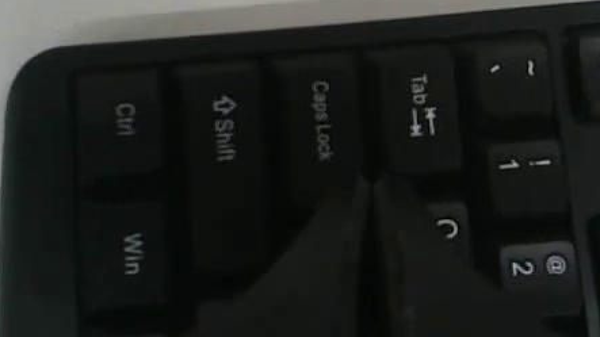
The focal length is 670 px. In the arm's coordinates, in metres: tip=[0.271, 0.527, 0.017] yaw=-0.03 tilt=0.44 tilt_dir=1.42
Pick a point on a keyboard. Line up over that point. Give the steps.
Keyboard: at (168, 161)
Where the gripper would land: (360, 237)
Error right in the image ~ -0.039 m
Error up in the image ~ 0.017 m
Image right, in the arm's axes = (cos(yaw), sin(yaw)) = (cos(-0.03), sin(-0.03)) = (1.000, -0.030)
Image up, in the arm's axes = (-sin(yaw), cos(yaw)) = (0.030, 1.000)
Move = error right * image right + error up * image up = -0.039 * (1.000, -0.030) + 0.017 * (0.030, 1.000) = (-0.038, 0.018) m
New position = tip + move = (0.271, 0.527) + (-0.038, 0.018) = (0.233, 0.545) m
Distance to move = sqrt((-0.038)**2 + 0.018**2) = 0.042 m
Lined up before the move (within 0.02 m)? 0.042 >= 0.02, so no
